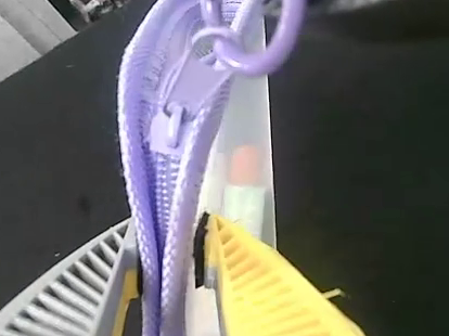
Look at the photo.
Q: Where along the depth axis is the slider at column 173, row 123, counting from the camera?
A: Approximately 12.5 cm.
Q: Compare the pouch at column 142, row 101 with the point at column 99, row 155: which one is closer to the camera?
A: I'd say the pouch at column 142, row 101.
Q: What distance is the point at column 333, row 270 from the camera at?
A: I'd estimate 29.7 cm.
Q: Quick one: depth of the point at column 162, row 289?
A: It's about 12.6 cm away.
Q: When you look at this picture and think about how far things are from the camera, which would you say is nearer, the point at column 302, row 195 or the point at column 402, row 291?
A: The point at column 402, row 291 is closer.
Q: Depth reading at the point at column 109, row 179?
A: About 34.4 cm.
